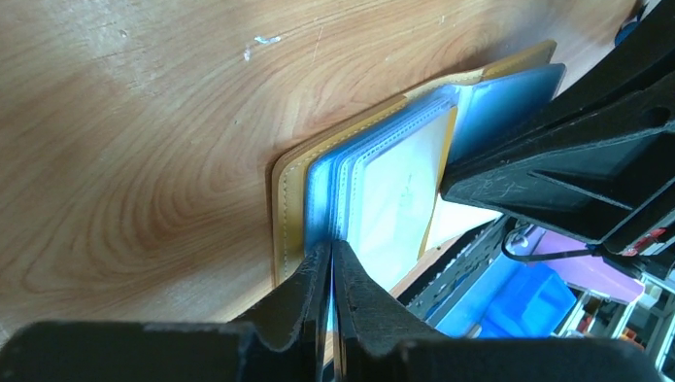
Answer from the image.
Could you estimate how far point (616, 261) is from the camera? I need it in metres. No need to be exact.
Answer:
The depth is 0.44 m.
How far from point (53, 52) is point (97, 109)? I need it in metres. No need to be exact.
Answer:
That's roughly 0.01 m.
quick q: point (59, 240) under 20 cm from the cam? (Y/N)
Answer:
Y
